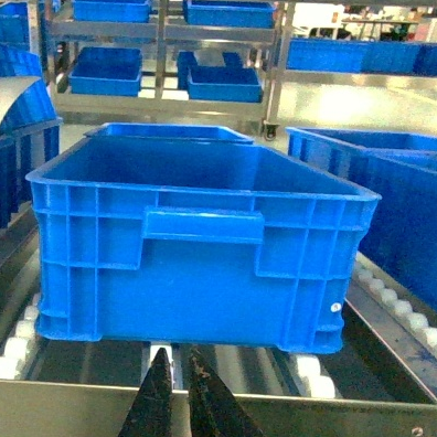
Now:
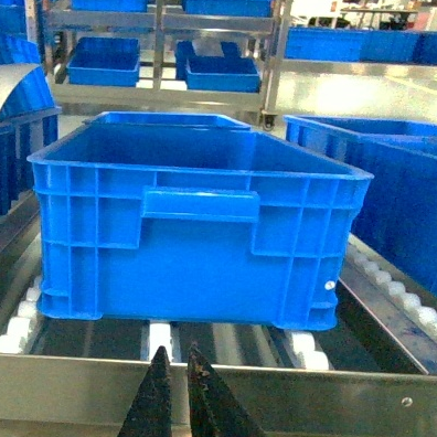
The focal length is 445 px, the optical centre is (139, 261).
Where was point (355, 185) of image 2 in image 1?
[363, 206]
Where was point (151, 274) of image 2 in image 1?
[152, 295]
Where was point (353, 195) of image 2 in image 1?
[360, 216]
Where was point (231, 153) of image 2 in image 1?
[233, 169]
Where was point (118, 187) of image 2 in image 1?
[119, 206]
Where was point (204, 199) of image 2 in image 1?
[207, 220]
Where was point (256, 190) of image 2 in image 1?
[261, 211]
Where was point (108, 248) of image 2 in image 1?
[108, 269]
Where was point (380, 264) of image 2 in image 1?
[385, 281]
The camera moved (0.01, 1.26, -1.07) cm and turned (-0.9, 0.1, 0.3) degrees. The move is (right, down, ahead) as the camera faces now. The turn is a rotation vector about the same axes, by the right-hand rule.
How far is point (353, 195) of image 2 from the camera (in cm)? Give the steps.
Match in image 1: (360, 216)
Lens distortion: small
Without the rotation = (360, 216) rotated by (0.9, -0.1, -0.3) degrees = (359, 208)
Disparity in y = 208 - 195 = 13 px
Pixels from centre = 208 - 261 = -53 px
Depth = (focal length · move down - pixels from centre · move ahead) / disparity = (445 · 1.26 - (-53) · (-1.07)) / 13 = (560.7 - 56.71) / 13 = 503.99 / 13 = 38.8 cm
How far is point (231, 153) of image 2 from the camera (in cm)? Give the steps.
Match in image 1: (233, 169)
Lens distortion: small
Without the rotation = (233, 169) rotated by (0.9, -0.1, -0.3) degrees = (232, 161)
Disparity in y = 161 - 153 = 8 px, too small to triangulate
Depth ≈ 78.6 cm
